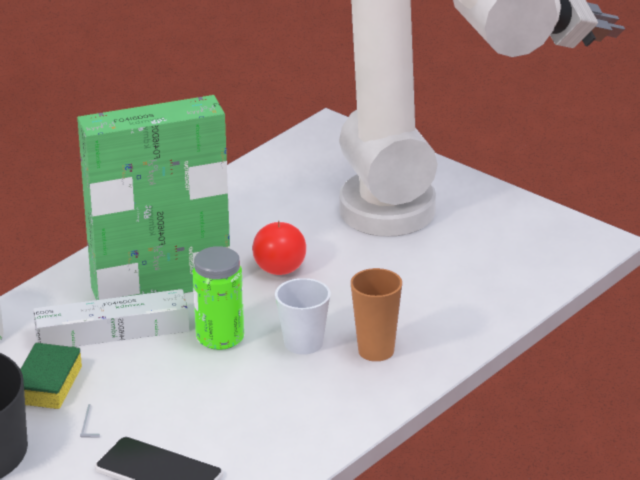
Is the cup at (x=376, y=312) less than 7 metres from the camera? Reply YES or NO.
YES
Along the viewing direction, how far away is the sponge at (x=50, y=374)? Use a full sentence.
From the lens, the sponge at (x=50, y=374) is about 2.84 metres away.
Let me know the depth of the phone at (x=152, y=463). Use a full sentence.
The estimated depth of the phone at (x=152, y=463) from the camera is 2.72 metres.
Check which of the spot at pixel (x=228, y=2) and the spot at pixel (x=97, y=226) is farther from the camera. Use a full sentence.
Depth comparison of the spot at pixel (x=228, y=2) and the spot at pixel (x=97, y=226): the farther is the spot at pixel (x=228, y=2).
Of the spot at pixel (x=439, y=84) and the spot at pixel (x=330, y=454), is the latter farther from the camera? Reply YES or NO.
NO
I'd like the distance from the camera to the spot at pixel (x=372, y=186). Use a full sentence.
The spot at pixel (x=372, y=186) appears at a camera distance of 3.11 metres.
From where the camera stands, is the spot at pixel (x=614, y=146) or the spot at pixel (x=131, y=184) closer? Use a full sentence.
Between the spot at pixel (x=614, y=146) and the spot at pixel (x=131, y=184), the one more in the foreground is the spot at pixel (x=131, y=184).
